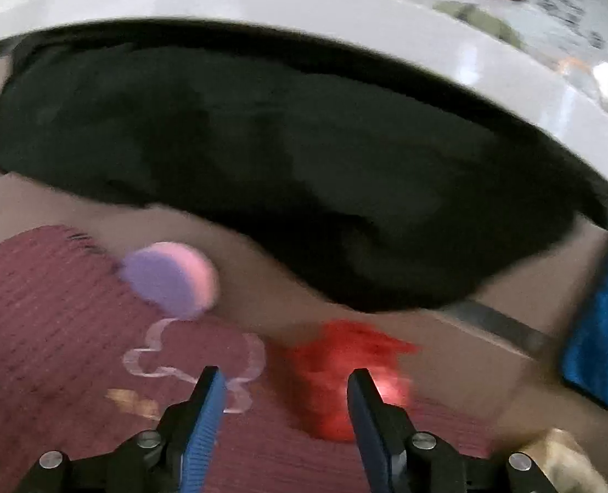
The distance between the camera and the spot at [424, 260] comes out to 8.3 inches.
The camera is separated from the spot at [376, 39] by 8.3 inches.
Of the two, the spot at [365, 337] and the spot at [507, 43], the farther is the spot at [365, 337].
